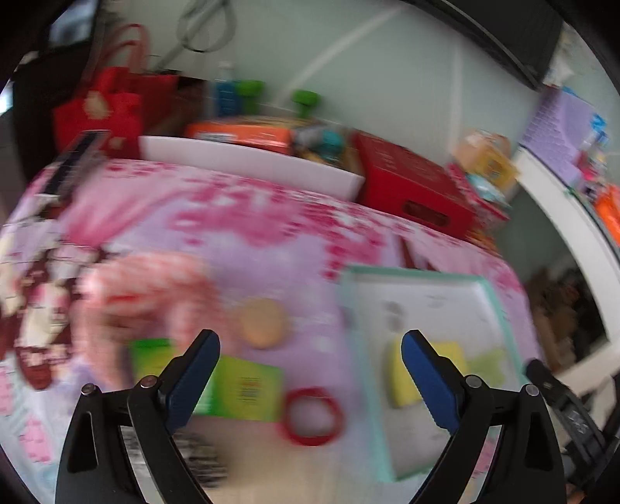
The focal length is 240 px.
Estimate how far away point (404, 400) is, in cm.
18.9
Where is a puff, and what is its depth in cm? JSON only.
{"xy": [264, 323], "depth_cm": 21.2}
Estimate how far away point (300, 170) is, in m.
0.38
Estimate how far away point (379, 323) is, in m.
0.26
